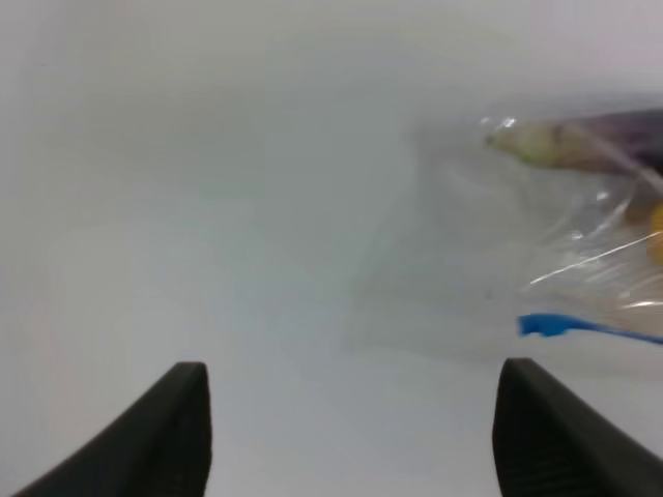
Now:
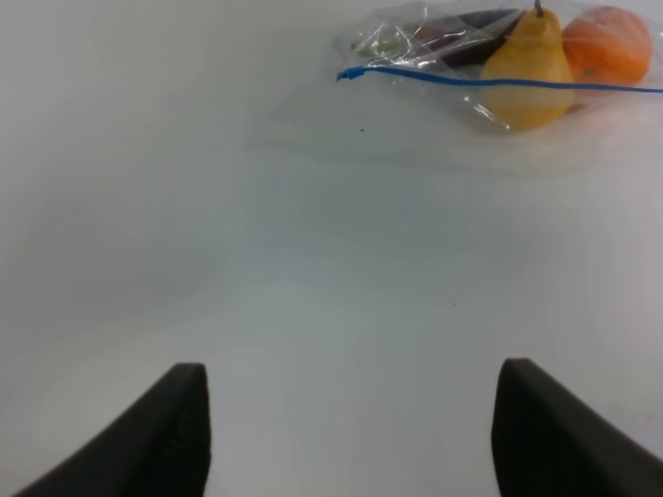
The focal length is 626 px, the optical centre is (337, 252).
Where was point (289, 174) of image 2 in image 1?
[442, 400]
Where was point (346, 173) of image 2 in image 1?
hidden
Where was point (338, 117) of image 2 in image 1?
[505, 288]
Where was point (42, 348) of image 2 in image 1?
out of view
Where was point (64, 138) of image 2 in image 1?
[135, 335]
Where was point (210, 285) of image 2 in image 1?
out of view
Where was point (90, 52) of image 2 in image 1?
[162, 171]
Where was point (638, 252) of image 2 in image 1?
out of view
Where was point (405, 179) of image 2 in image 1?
[609, 411]
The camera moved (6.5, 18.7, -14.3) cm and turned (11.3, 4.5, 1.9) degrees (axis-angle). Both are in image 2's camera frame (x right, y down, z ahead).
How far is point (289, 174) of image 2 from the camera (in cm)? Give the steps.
Same point in image 1: (442, 400)
Lens distortion: small
Corrected for the turn = (442, 400) rotated by (-11.3, -4.5, -1.9) degrees = (405, 533)
Shift in y = 533 - 174 = 359 px
Pixels from centre = 533 - 252 = 281 px
Depth = (focal length · move down - pixels from centre · move ahead) / shift = (626 · 18.7 - 281 · (-14.3)) / 359 = (11706.2 - (-4018.3)) / 359 = 15724.5 / 359 = 43.8 cm
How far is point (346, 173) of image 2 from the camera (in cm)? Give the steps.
Same point in image 1: hidden, so can't triangulate
Estimated depth ≈ 44.4 cm
